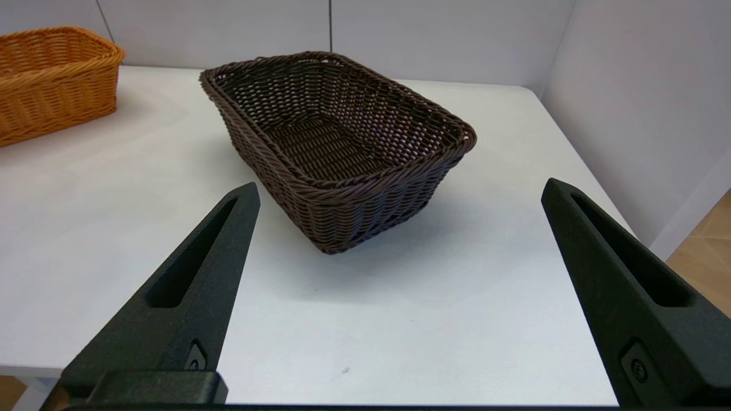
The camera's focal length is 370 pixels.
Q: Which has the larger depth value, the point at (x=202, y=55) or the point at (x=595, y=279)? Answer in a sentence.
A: Checking the point at (x=202, y=55) against the point at (x=595, y=279), the farther from the camera turns out to be the point at (x=202, y=55).
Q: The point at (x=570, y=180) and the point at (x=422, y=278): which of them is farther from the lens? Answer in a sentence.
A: Of the pair the point at (x=570, y=180) and the point at (x=422, y=278), the one farther out is the point at (x=570, y=180).
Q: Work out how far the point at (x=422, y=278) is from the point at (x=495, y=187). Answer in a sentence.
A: From the point at (x=422, y=278) to the point at (x=495, y=187) it is 176 mm.
